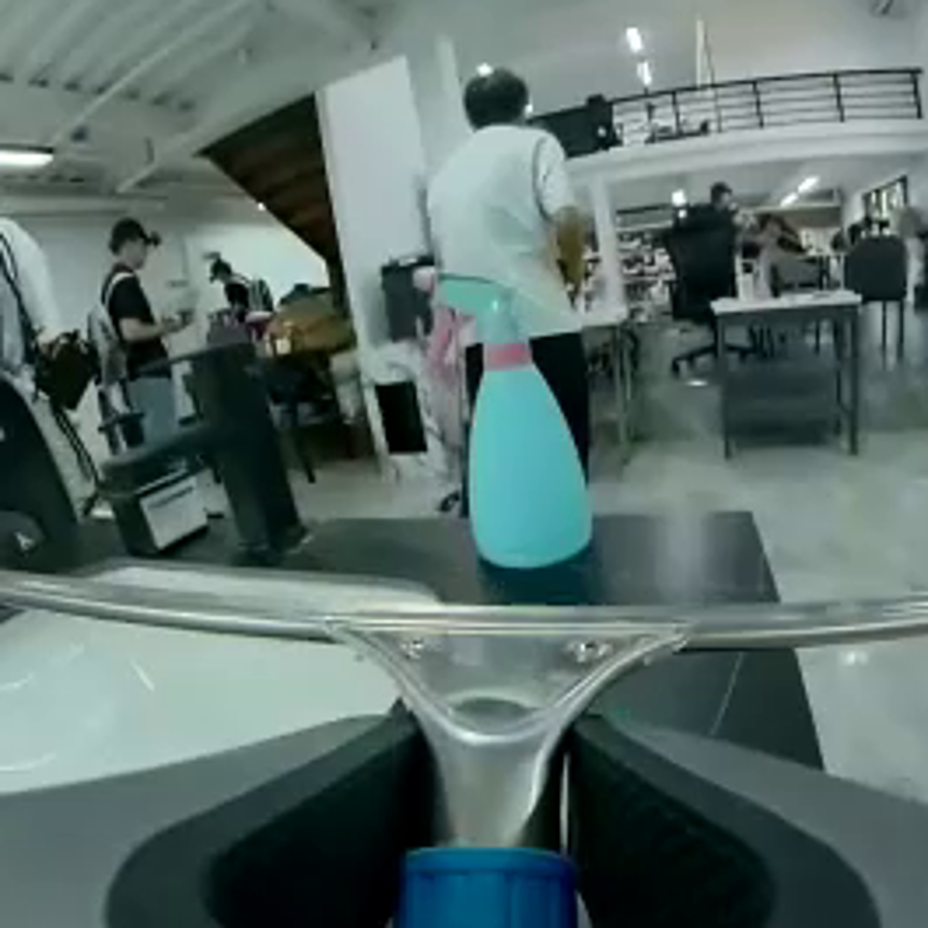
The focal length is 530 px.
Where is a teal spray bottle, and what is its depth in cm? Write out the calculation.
Location: (523, 474)
Endpoints: (498, 285), (537, 566)
Size in pixels = √((537 − 498)² + (566 − 285)²) = 284 px
Physical size ≈ 18.4 cm
Distance = focal length × physical size ÷ size in pixels = 530 × 18.4 ÷ 284 = 34.3 cm
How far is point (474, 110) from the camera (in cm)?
143.8
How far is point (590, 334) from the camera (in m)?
2.75
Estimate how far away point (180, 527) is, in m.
0.47
